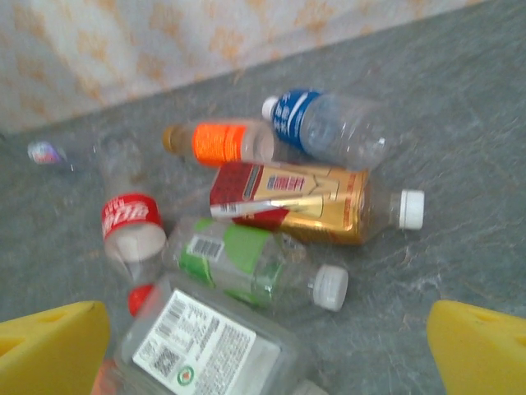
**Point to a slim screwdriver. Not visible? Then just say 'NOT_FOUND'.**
NOT_FOUND

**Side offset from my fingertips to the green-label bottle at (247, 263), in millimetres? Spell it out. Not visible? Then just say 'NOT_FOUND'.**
left fifteen millimetres

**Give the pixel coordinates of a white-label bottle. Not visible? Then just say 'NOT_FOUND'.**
(206, 346)

